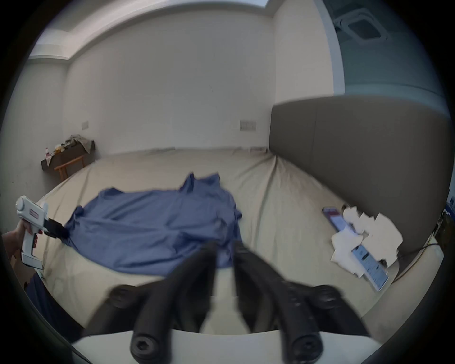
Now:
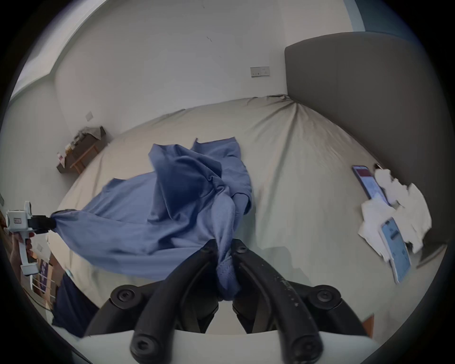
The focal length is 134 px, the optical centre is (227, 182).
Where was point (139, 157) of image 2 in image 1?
[130, 184]
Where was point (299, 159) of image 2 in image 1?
[277, 204]
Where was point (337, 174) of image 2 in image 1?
[309, 215]
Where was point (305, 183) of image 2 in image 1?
[282, 222]
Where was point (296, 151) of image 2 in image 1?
[274, 197]
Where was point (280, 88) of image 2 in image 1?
[263, 142]
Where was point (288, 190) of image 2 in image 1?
[268, 228]
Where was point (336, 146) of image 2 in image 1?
[308, 193]
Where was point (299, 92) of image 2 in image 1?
[279, 146]
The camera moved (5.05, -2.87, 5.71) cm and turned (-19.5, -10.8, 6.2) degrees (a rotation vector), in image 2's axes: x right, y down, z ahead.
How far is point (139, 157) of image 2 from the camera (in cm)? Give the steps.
In image 1: (130, 184)
Lens distortion: too large to triangulate
Depth by eye ≈ 58.5 cm
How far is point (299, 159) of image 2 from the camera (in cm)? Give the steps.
In image 1: (277, 204)
Lens distortion: too large to triangulate
Depth by eye ≈ 37.1 cm
